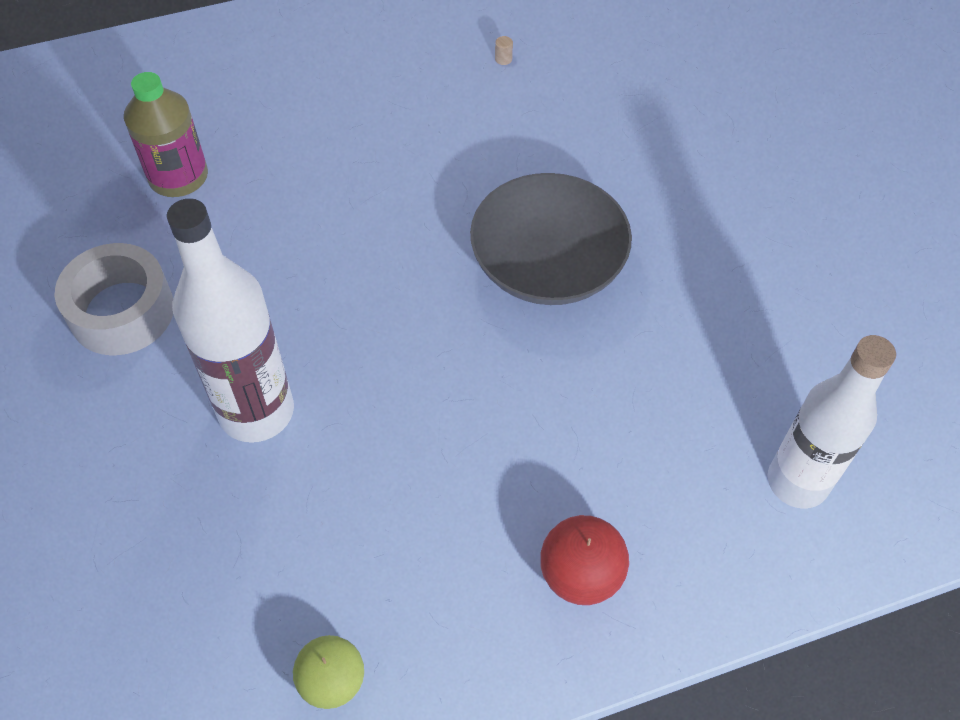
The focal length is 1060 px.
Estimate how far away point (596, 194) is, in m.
1.16
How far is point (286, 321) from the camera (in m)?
1.11
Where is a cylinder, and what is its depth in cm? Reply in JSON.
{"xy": [503, 50], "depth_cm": 129.7}
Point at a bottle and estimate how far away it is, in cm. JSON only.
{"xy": [228, 331], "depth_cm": 88.0}
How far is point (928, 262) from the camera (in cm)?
116.1
